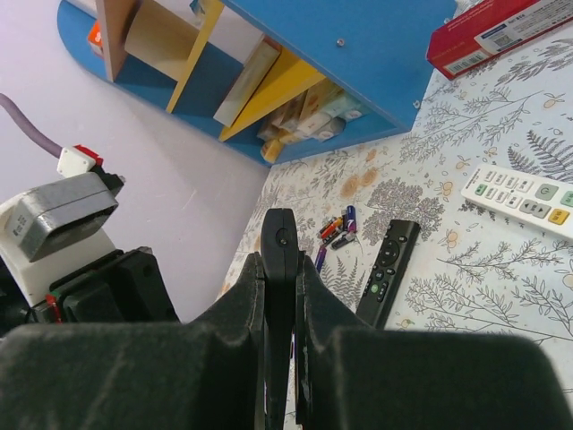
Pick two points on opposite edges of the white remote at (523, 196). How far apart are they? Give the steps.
Actual span ~ 3.7 cm
Edges: (515, 219), (533, 174)
Apparent span = sqrt((533 - 515)**2 + (219 - 174)**2) = 48 px
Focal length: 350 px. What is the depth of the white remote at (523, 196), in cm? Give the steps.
Depth = focal length * actual span / apparent span = 350 * 3.7 / 48 = 27.0 cm
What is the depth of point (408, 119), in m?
0.449
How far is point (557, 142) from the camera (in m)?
0.280
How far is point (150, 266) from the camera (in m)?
0.226
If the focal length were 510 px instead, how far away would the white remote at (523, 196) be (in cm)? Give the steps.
Depth = focal length * actual span / apparent span = 510 * 3.7 / 48 = 39.3 cm
